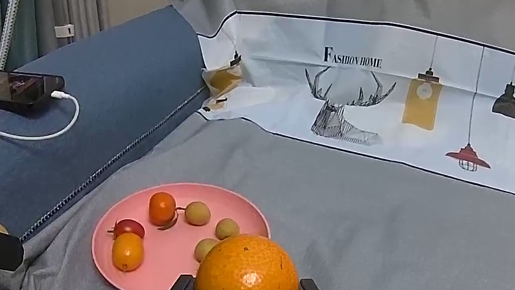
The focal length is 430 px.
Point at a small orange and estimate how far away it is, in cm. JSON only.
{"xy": [126, 246], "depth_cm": 43.4}
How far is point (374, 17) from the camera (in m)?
0.703
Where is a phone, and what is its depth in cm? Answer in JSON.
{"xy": [12, 92], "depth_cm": 43.8}
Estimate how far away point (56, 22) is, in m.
0.913
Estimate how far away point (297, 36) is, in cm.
77.4
